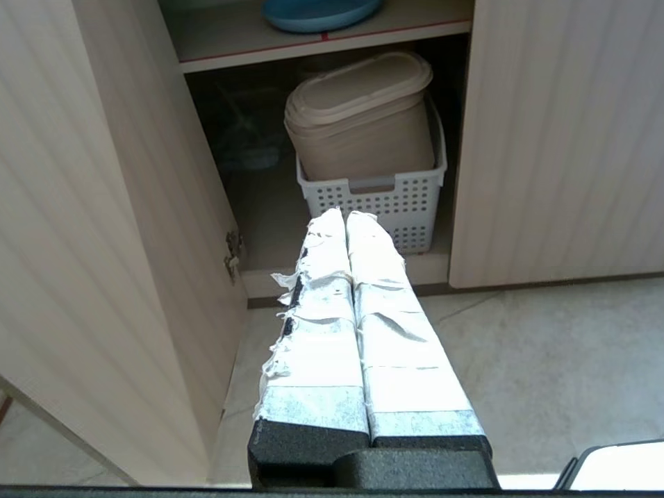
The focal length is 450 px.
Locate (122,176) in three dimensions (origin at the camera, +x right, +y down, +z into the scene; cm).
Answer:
(-23.2, -8.1, 48.6)

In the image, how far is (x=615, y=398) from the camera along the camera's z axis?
0.74m

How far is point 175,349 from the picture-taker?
0.60 meters

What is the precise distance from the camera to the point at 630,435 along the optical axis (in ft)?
2.31

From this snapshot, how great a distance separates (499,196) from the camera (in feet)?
2.36

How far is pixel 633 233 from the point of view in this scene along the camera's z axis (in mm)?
782

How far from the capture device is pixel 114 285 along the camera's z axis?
1.578 ft

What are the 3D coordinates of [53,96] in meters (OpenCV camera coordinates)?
(-0.254, -0.140, 0.395)

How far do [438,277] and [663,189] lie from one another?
0.37 meters

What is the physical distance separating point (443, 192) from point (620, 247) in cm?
31.9

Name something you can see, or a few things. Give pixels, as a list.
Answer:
- dish [319, 12]

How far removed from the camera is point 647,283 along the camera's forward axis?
0.88 metres

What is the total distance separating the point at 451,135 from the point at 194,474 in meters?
0.76

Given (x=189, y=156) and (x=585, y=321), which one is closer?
(x=189, y=156)

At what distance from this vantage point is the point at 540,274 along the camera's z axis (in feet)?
2.80

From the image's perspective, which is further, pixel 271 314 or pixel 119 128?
pixel 271 314

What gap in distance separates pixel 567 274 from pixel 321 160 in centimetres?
50.3

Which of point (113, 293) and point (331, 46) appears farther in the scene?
point (331, 46)
